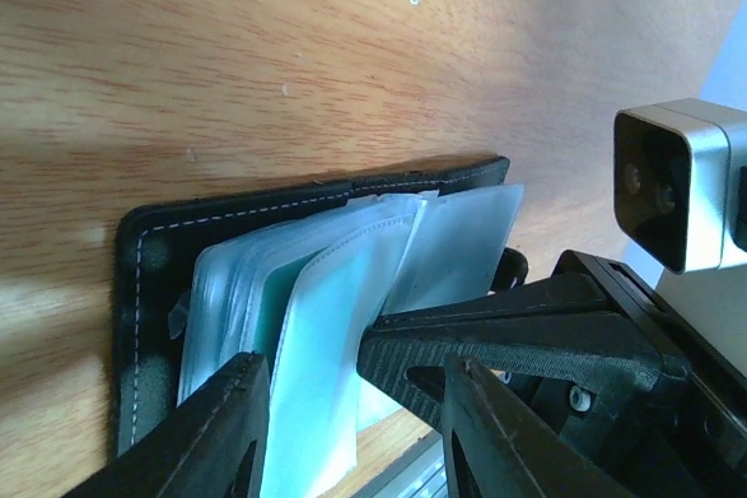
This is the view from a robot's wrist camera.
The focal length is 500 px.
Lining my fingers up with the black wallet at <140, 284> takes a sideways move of 38 mm left.
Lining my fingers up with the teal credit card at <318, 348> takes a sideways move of 9 mm left.
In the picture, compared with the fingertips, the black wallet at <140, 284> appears higher.
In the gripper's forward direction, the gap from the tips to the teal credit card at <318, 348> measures 25 mm.
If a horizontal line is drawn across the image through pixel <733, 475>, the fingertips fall above it.
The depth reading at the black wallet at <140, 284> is 88 mm.
